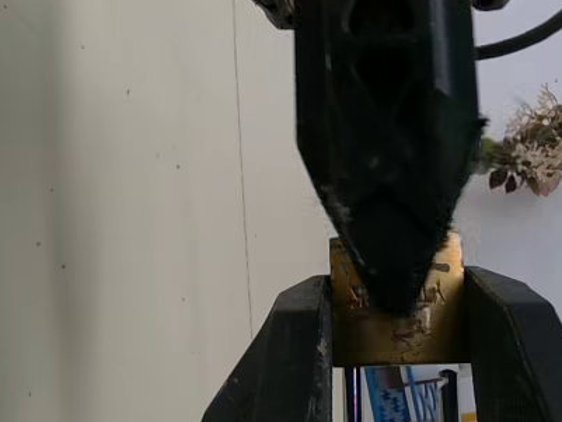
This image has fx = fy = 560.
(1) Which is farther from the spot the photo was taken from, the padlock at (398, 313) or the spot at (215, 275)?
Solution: The spot at (215, 275).
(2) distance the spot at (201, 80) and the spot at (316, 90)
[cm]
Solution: 29.8 cm.
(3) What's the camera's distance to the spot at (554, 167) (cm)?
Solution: 61.0 cm.
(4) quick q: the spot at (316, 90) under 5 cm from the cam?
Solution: No.
